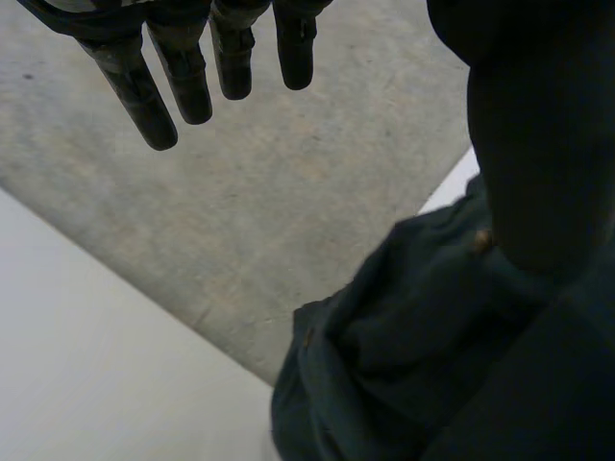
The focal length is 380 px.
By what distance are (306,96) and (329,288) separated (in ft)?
0.827

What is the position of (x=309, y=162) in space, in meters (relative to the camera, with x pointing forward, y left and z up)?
(0.489, -0.002, 0.092)

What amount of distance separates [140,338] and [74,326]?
0.067 metres

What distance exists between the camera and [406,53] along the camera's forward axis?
494mm

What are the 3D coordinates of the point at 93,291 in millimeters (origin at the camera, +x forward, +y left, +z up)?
(419, 240, -65)

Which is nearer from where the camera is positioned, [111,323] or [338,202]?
[111,323]

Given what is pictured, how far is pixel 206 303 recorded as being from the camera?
1.598 ft

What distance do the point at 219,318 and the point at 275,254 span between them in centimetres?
11.1

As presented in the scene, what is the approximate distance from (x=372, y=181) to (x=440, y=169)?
0.098m

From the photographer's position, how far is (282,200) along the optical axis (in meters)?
0.488

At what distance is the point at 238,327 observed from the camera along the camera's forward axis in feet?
1.627

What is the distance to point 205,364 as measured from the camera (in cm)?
44.6

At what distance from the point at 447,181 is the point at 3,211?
0.533 meters

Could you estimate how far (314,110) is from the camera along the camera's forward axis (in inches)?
19.02

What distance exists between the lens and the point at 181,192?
0.470m

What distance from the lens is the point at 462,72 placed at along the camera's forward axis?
50.6cm

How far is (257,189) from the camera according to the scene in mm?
482

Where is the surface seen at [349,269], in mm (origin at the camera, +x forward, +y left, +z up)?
(508, -55, -48)

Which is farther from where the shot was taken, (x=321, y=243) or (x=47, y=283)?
(x=321, y=243)

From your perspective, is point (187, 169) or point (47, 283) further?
point (187, 169)

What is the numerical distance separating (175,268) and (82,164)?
166 millimetres
